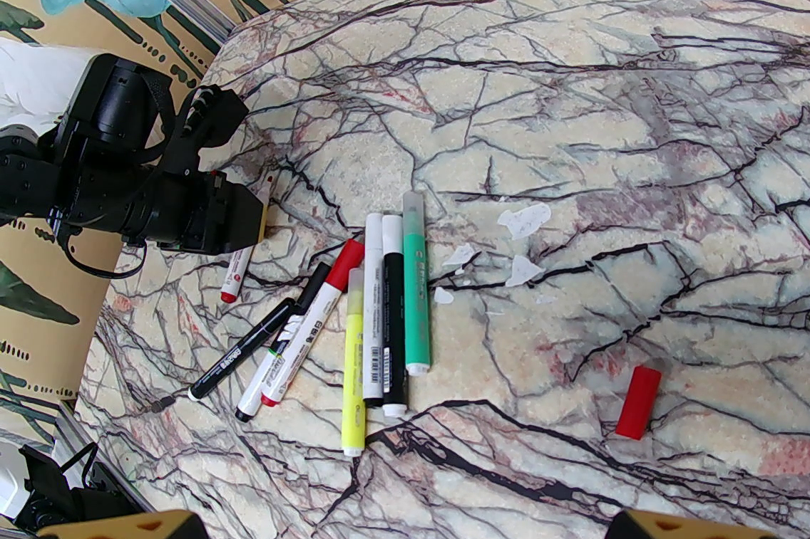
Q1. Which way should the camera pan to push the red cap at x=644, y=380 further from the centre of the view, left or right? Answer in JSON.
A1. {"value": "left"}

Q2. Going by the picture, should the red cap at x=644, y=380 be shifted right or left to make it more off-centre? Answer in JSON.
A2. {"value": "right"}

